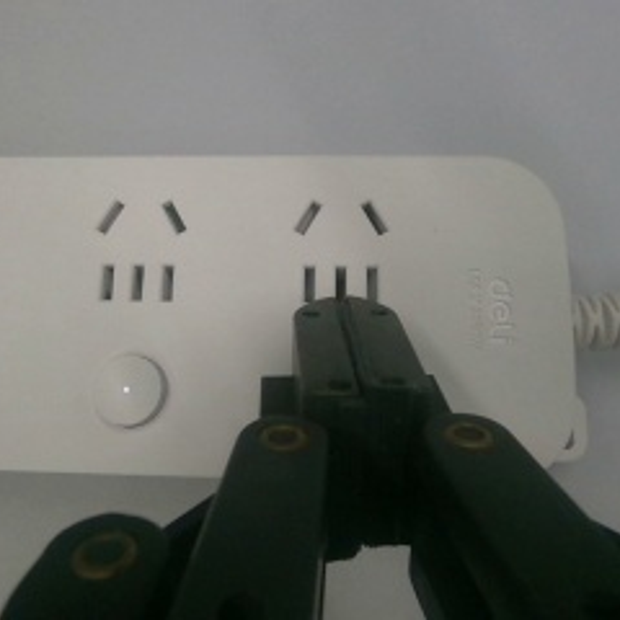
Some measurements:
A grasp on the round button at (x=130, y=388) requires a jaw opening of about 14mm.
